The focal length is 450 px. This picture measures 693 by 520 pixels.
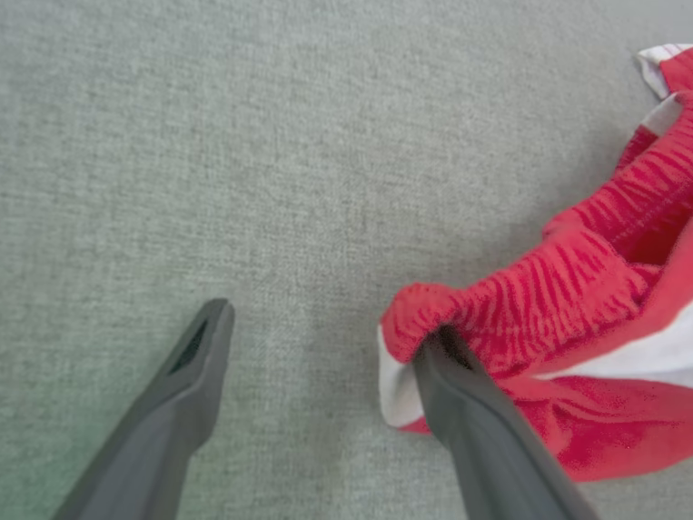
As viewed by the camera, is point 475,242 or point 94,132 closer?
point 94,132

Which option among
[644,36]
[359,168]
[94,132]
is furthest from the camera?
[644,36]

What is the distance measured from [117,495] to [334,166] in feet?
0.316

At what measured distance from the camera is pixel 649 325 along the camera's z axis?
11.2 cm

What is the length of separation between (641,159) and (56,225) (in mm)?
179

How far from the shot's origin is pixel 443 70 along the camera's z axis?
164 mm

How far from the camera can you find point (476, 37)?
18.1 centimetres

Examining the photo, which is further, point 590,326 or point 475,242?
point 475,242

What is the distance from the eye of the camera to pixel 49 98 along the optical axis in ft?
0.324

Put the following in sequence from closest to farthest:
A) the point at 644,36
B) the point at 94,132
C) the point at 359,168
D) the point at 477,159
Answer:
the point at 94,132, the point at 359,168, the point at 477,159, the point at 644,36

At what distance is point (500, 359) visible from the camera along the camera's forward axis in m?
0.113

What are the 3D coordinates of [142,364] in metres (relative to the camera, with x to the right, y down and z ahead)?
(-0.044, 0.023, 0.092)

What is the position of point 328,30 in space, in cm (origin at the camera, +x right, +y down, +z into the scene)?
(-0.6, -7.5, 14.6)

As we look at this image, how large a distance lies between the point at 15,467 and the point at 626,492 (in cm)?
17.7

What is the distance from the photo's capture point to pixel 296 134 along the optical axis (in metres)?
0.126

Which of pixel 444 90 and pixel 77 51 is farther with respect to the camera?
pixel 444 90

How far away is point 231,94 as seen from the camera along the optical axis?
4.75 inches

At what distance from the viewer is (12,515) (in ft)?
0.248

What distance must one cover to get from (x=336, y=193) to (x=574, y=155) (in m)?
0.110

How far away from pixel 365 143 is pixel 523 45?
0.106 m

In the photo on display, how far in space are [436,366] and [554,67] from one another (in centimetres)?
16.9

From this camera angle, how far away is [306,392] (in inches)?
4.21

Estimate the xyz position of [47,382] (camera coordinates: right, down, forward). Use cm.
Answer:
(-6.0, 2.5, 8.3)
